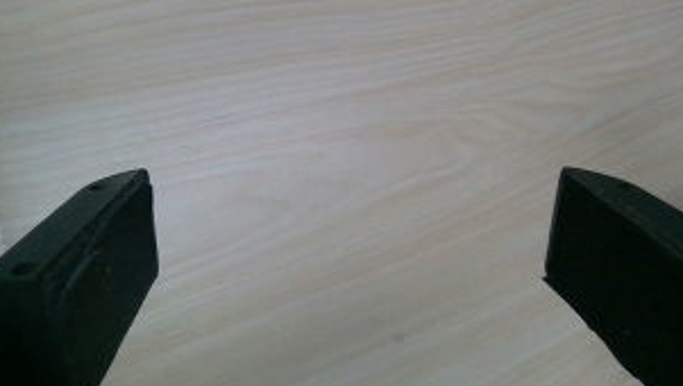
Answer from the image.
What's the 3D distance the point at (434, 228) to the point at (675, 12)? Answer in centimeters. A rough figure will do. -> Estimated: 32 centimeters.
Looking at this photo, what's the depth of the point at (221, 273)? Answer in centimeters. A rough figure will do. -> About 25 centimeters from the camera.
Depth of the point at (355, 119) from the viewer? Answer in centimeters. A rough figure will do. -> Around 29 centimeters.
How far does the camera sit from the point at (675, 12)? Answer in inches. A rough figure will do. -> Maybe 17 inches.
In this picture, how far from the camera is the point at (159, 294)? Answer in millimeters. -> It's 234 millimeters away.
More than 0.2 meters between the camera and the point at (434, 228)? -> yes
